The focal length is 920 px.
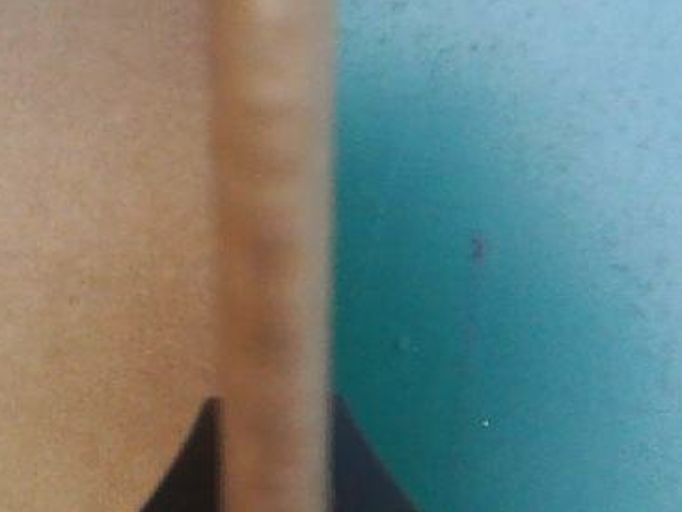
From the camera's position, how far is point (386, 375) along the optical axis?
0.947ft

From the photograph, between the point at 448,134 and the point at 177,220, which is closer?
the point at 177,220

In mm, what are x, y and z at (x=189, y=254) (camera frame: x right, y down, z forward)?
(-25, 0, 150)

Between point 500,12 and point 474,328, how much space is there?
95 mm

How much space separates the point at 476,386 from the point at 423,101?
0.088 m

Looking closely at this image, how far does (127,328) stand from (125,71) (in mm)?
43

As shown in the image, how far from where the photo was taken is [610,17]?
272 mm

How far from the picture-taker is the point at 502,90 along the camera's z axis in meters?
0.279

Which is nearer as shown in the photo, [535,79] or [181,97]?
[181,97]

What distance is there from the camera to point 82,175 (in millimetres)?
145

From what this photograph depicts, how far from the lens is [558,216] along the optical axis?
10.91 inches

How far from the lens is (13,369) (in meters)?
0.154

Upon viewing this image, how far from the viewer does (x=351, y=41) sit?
11.34 inches

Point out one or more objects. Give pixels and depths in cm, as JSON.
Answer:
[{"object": "cover", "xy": [597, 192], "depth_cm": 27.5}]

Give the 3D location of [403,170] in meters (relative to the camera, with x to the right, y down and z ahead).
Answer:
(0.019, -0.027, 0.286)

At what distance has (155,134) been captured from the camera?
14.4cm

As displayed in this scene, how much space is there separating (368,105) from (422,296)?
6.2 cm
